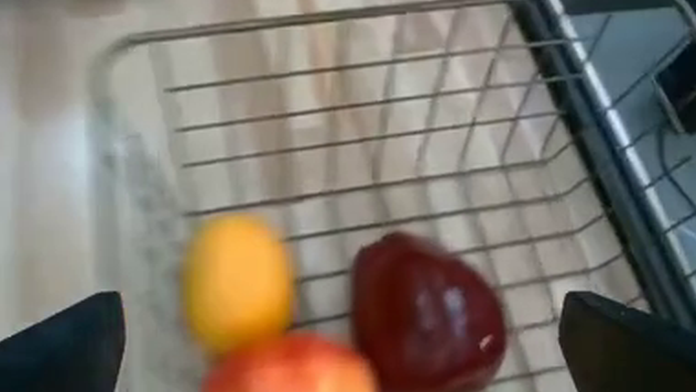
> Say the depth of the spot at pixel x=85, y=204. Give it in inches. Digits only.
13.4
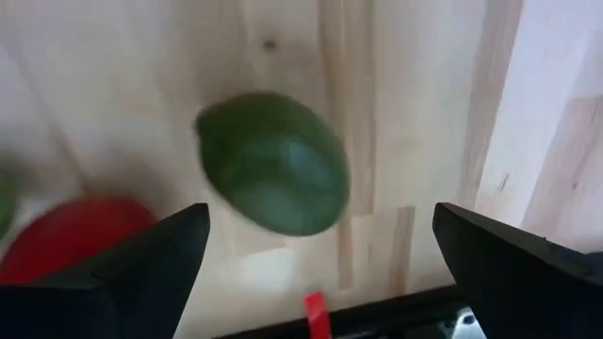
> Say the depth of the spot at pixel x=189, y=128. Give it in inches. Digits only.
5.9
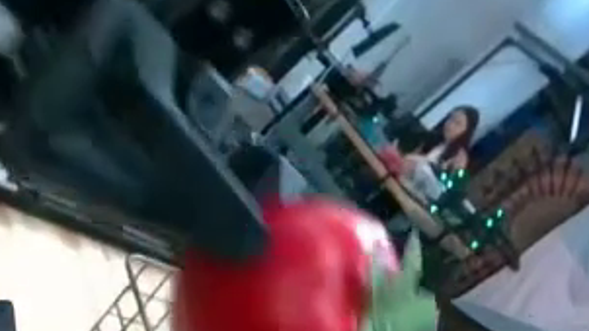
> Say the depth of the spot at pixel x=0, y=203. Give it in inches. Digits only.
23.7
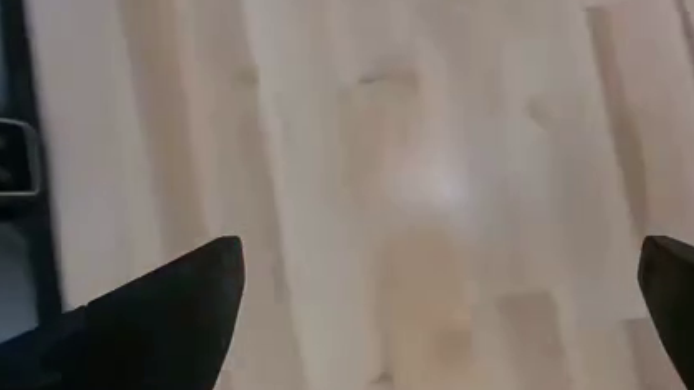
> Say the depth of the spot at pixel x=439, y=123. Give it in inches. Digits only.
10.9
